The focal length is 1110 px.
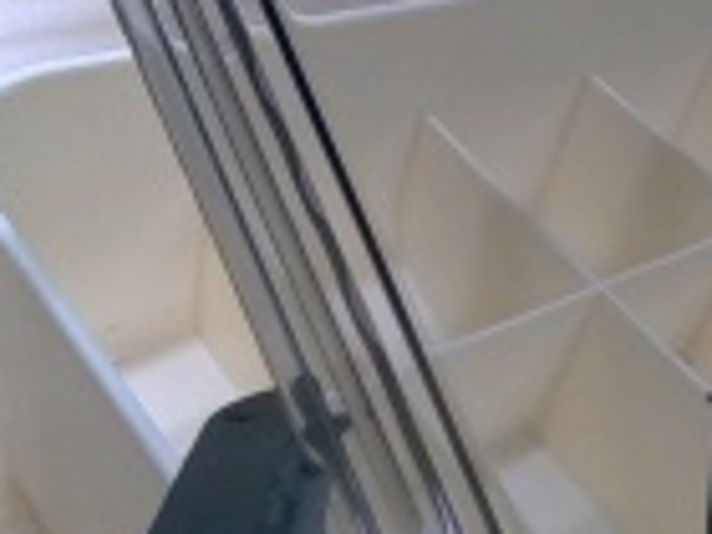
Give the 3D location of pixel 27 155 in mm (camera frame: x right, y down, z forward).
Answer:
(-58, -19, 202)

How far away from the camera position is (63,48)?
33.8 cm

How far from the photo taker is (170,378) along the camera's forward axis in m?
0.25

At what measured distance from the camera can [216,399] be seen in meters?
0.25

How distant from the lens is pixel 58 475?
194mm

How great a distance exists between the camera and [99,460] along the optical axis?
0.17 metres

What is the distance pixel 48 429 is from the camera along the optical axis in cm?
19.0

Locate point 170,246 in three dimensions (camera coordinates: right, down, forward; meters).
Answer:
(-0.039, -0.004, 0.239)

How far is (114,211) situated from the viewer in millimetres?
225

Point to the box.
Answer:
(68, 302)

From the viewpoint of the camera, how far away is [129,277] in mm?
237
